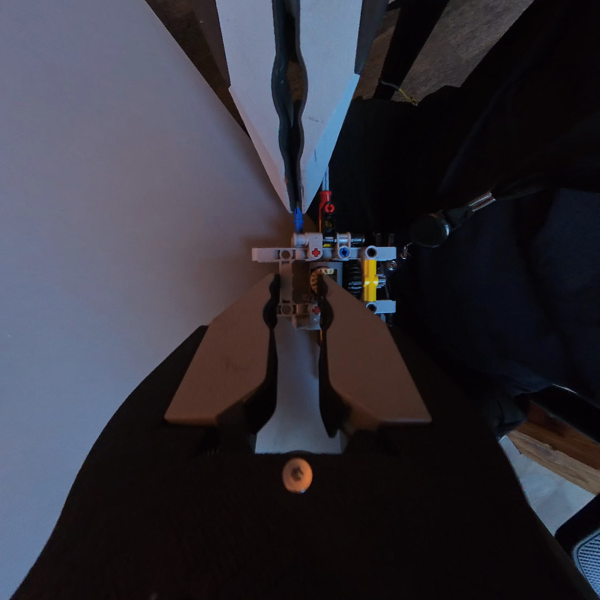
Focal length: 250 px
Q1. What's the depth to the grey toy-brick beam assembly at (324, 253) in centimetres?
A1. The grey toy-brick beam assembly at (324, 253) sits about 14.5 cm away.

Q2. camera to the blue pin at (298, 221) distance pls
(in centimetres)
A2. Somewhere near 14.7 cm.

Q3. please estimate depth for the pale table at (113, 227)
(in centimetres)
A3. Close to 15.1 cm.

Q4. I need to know: is the point at (517, 196) over 7 cm from the camera? Return a boolean.
A4. true

Q5. Next: the point at (512, 150) or the point at (399, 331), which is closer to the camera?
A5. The point at (399, 331) is the nearer one.

Q6. Range to the point at (482, 142) in centimetres?
A6. Roughly 18.6 cm.

Q7. Would you say the point at (387, 169) or the point at (547, 77) is farther from the camera?
A7. My answer is the point at (387, 169).

Q8. How far does the camera sit from the point at (126, 327) in centimetres?
A8. Depth: 15.1 cm.

